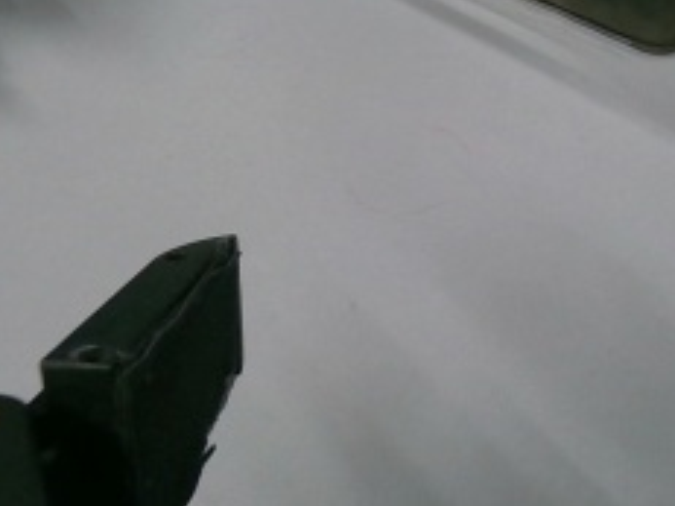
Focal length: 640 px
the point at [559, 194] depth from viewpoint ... 173 millimeters
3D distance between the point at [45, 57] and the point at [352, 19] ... 134 millimeters
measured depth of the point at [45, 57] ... 283 millimeters
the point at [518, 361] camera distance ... 145 millimeters
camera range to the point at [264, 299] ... 173 millimeters
